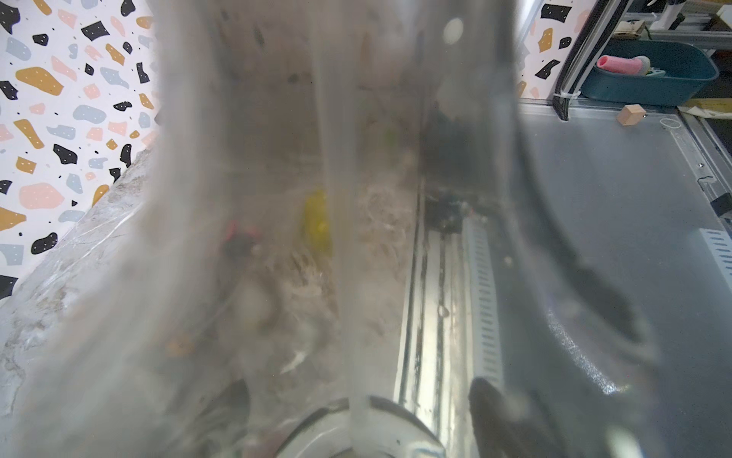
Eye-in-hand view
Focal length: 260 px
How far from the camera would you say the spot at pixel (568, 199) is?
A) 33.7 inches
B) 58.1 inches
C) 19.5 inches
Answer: C)
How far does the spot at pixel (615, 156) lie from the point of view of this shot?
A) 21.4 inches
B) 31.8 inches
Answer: A)
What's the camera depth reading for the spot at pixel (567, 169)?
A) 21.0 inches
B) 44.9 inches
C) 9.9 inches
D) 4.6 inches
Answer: A)
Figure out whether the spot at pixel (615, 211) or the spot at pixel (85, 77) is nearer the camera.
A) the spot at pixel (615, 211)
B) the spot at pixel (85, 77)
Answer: A)
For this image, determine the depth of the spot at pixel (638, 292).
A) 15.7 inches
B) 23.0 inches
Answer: A)
